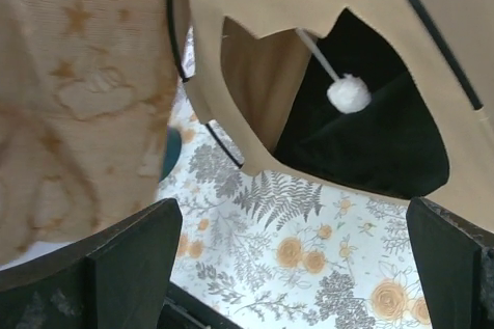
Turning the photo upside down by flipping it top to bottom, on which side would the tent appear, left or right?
right
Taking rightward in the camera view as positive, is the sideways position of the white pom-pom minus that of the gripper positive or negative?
positive
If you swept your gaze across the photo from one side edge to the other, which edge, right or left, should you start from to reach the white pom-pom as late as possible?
left
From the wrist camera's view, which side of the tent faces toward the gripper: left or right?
left
